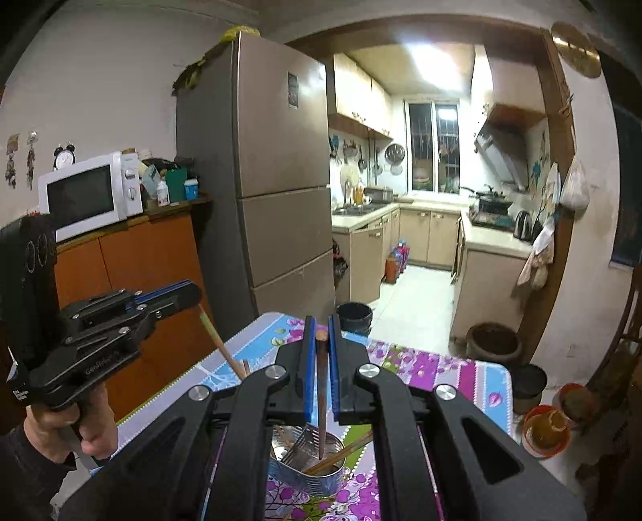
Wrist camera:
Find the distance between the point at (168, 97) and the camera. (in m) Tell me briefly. The camera sees the point at (168, 97) at a depth of 0.906 meters.
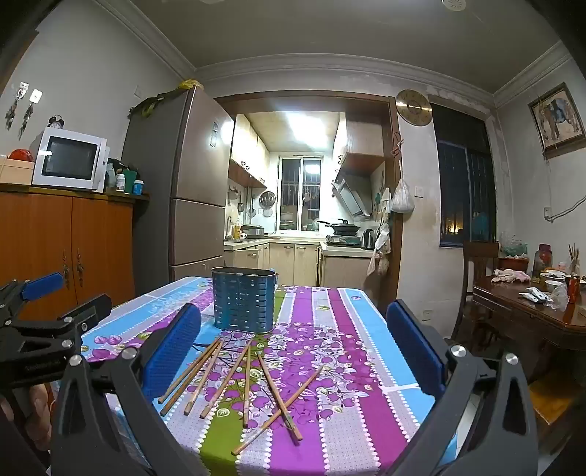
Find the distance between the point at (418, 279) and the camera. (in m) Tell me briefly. The camera sees the point at (418, 279) at a depth of 1.568 meters.
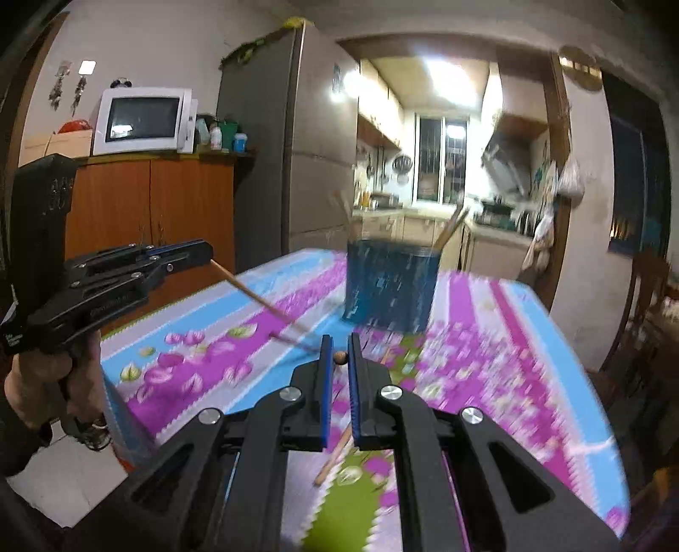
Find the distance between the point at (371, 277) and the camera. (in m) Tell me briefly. The camera sees the point at (371, 277) at a depth of 0.399 meters.
